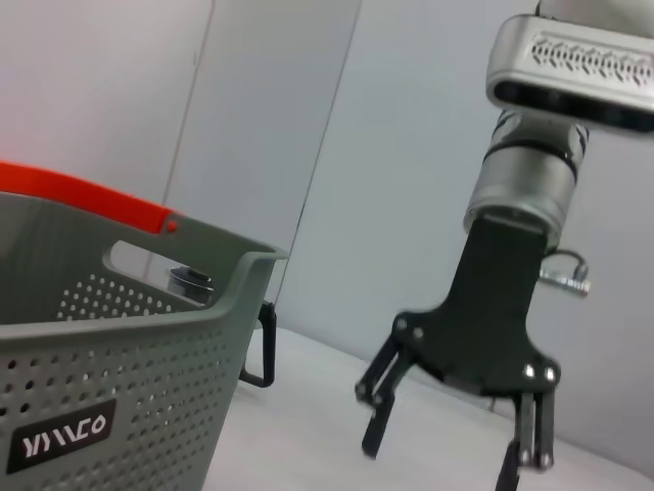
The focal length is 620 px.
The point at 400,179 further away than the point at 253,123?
Yes

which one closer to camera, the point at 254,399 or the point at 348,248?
The point at 254,399

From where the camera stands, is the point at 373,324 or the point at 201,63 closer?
The point at 201,63

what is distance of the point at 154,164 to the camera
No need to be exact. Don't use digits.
Sixty-eight centimetres

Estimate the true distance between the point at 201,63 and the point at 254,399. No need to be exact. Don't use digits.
Thirty-eight centimetres

